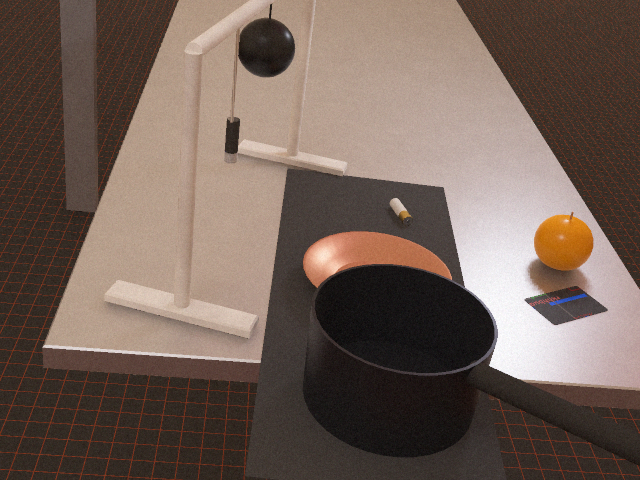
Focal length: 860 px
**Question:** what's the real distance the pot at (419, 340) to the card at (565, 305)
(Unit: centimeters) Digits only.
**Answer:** 22.1

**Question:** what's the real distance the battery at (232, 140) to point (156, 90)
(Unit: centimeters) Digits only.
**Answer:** 54.3

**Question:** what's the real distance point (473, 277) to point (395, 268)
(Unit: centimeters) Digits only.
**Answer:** 21.4

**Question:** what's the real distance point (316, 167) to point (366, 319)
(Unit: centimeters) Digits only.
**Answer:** 40.0

